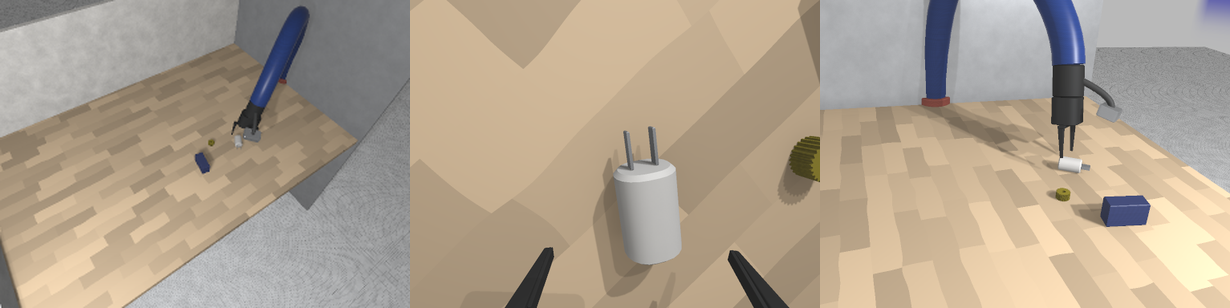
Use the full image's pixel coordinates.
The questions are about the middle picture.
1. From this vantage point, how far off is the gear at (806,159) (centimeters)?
13.6 cm
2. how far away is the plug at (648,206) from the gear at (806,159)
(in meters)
0.107 m
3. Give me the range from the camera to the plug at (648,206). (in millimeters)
102 mm
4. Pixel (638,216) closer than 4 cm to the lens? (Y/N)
N
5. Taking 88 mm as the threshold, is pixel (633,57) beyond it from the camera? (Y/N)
Y
